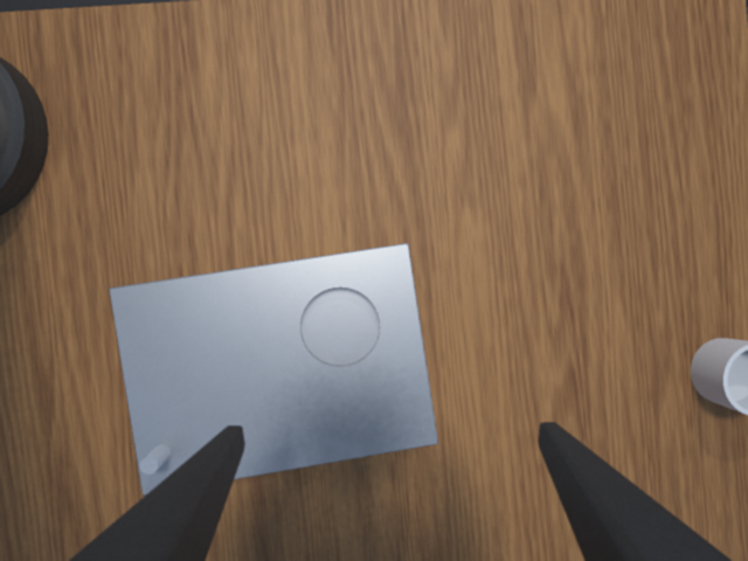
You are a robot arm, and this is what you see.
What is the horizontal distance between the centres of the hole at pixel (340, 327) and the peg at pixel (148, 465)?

approx. 3.2 inches

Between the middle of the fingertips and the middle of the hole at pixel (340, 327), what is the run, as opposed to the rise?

approx. 0.8 inches

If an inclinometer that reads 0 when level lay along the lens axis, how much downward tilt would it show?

approx. 87 degrees

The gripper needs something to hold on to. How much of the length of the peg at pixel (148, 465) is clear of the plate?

approx. 0.5 inches

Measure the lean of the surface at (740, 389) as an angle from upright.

approx. 90 degrees

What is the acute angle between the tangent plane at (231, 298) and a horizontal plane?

approx. 0 degrees

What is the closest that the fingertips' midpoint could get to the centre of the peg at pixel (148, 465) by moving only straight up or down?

approx. 3.4 inches

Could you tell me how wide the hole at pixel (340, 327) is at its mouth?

approx. 1.2 inches

